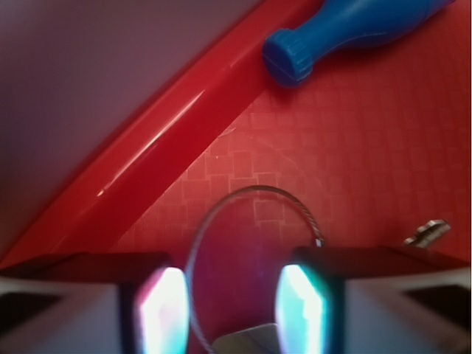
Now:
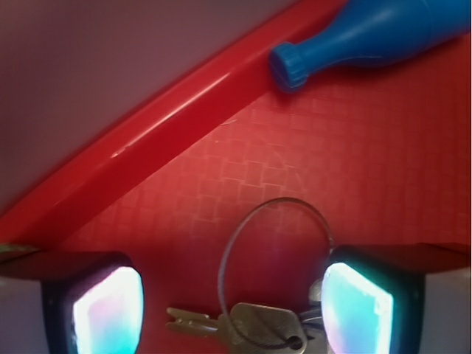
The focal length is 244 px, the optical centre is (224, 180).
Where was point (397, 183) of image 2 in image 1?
[422, 168]
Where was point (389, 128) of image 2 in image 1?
[401, 110]
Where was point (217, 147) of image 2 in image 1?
[218, 164]
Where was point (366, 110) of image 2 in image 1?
[374, 95]
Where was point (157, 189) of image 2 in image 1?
[156, 226]
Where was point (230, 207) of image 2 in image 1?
[248, 231]
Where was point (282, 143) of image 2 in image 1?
[292, 146]
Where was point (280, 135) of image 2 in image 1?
[288, 137]
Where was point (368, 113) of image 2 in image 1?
[376, 97]
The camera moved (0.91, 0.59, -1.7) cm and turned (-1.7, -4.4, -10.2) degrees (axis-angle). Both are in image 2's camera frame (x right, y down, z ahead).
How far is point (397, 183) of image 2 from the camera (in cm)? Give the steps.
Same point in image 1: (422, 168)
Lens distortion: too large to triangulate
Estimated depth ~ 10.0 cm
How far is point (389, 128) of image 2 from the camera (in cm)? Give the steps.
Same point in image 1: (401, 110)
Lens distortion: too large to triangulate
Estimated depth ~ 10.3 cm
